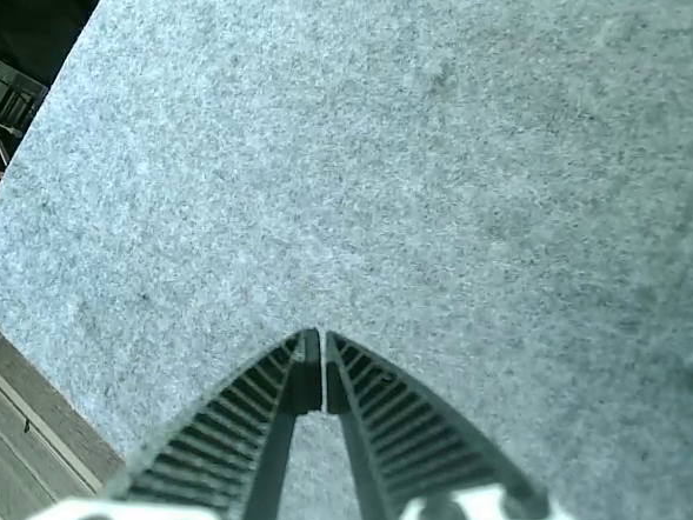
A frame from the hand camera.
depth difference (pixel <61, 434> farther than pixel <172, 240>)	32 inches
less depth (pixel <106, 346> vs pixel <561, 325>)	pixel <561, 325>
deeper of pixel <10, 494> and pixel <214, 107>	pixel <10, 494>
camera-to-pixel <8, 414> distance	47 inches
